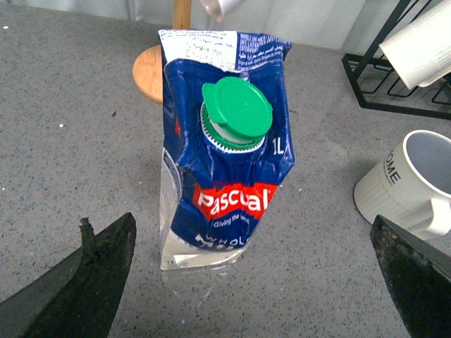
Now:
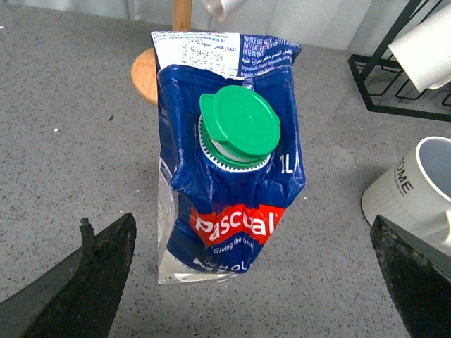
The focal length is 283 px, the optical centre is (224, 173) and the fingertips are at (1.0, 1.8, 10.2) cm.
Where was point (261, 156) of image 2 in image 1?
[256, 138]
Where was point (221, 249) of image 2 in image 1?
[221, 223]
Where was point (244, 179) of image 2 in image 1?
[241, 160]
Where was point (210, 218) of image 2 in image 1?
[211, 193]
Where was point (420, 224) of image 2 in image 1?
[408, 212]
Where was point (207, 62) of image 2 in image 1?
[208, 56]
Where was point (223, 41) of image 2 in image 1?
[222, 38]
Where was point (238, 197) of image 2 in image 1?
[236, 176]
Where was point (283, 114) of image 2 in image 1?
[275, 102]
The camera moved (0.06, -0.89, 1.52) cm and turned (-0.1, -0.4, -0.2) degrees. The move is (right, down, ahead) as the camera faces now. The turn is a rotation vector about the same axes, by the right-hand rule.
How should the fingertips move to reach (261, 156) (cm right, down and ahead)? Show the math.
In image 1: (256, 138)
Lens distortion: small
With the camera's turn undone = (256, 138) rotated by (0.1, 0.4, 0.2) degrees = (258, 138)
Disparity in y = 138 − 156 = -18 px
Pixels from centre = 138 − 173 = -35 px
Depth = (focal length × move down − pixels from centre × move ahead) / disparity = (283 × (-0.89) − (-35) × 1.52) / (-18) = (-251.87 − (-53.2)) / (-18) = -198.67 / (-18) = 11.0 cm
Right of the camera = (x − centre x) × depth / focal length = (261 − 224) × 11.0 / 283 = 1.4 cm
Down from the camera = (y − centre y) × depth / focal length = (156 − 173) × 11.0 / 283 = -0.7 cm
From the fingertips = (right, down, depth) − fingertips = (1.4, -0.7, 11.0) − (1.0, 1.8, 10.2) = (0.4, -2.5, 0.8) cm
Between the fingers? no
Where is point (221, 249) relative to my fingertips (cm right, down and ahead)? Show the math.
In image 1: (221, 223)
Lens distortion: small
With the camera's turn undone = (221, 223) rotated by (0.1, 0.4, 0.2) degrees = (223, 222)
Disparity in y = 222 − 249 = -27 px
Pixels from centre = 222 − 173 = 49 px
Depth = (focal length × move down − pixels from centre × move ahead) / disparity = (283 × (-0.89) − 49 × 1.52) / (-27) = (-251.87 − 74.48) / (-27) = -326.35 / (-27) = 12.1 cm
Right of the camera = (x − centre x) × depth / focal length = (221 − 224) × 12.1 / 283 = -0.1 cm
Down from the camera = (y − centre y) × depth / focal length = (249 − 173) × 12.1 / 283 = 3.2 cm
From the fingertips = (right, down, depth) − fingertips = (-0.1, 3.2, 12.1) − (1.0, 1.8, 10.2) = (-1.1, 1.4, 1.9) cm
Between the fingers? no
